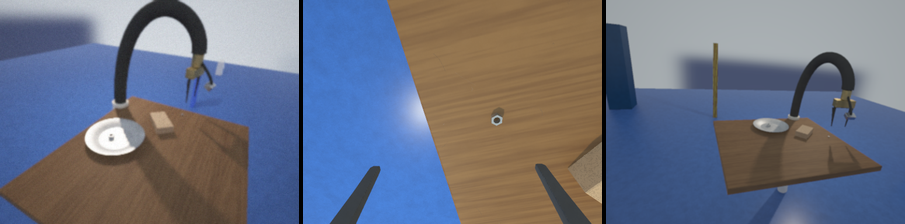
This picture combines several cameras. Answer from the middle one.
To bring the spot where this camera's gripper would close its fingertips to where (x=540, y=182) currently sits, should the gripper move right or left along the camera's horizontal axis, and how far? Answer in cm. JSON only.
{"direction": "right", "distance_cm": 9.5}

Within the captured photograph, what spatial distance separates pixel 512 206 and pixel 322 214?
4.933 ft

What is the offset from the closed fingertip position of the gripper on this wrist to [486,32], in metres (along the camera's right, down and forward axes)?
(0.023, -0.092, 0.044)

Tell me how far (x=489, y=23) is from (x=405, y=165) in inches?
42.13

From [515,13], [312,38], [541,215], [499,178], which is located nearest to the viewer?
[515,13]

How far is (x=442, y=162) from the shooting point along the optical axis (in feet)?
0.689

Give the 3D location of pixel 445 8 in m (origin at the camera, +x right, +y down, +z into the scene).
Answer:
(-0.005, -0.076, 0.147)

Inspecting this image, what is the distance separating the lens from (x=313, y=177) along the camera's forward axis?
1.153 meters

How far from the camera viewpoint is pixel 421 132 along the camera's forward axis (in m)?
1.013

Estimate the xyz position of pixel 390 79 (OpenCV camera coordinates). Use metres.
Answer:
(-0.276, -0.145, 0.892)

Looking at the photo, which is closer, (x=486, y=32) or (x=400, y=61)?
(x=486, y=32)

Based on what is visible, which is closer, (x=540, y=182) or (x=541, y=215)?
(x=540, y=182)

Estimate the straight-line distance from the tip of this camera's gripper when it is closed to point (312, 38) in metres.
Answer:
0.971

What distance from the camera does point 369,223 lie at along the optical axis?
133.2 cm

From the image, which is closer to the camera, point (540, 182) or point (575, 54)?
point (575, 54)

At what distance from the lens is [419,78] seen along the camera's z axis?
0.558 ft

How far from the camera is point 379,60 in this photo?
2.808ft

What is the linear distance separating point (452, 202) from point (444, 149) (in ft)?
3.800

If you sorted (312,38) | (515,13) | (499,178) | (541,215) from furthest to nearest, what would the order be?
(312,38)
(541,215)
(499,178)
(515,13)

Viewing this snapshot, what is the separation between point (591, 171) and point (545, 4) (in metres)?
0.155

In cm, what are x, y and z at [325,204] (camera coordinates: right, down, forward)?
(-79.8, 58.2, 125.2)

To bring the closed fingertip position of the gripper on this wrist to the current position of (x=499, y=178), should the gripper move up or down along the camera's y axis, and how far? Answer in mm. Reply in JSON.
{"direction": "down", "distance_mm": 43}

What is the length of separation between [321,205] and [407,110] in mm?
904

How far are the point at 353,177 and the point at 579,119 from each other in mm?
1242

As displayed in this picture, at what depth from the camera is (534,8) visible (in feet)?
0.479

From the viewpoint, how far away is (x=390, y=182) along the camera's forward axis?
1.168m

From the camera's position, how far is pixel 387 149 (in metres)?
1.063
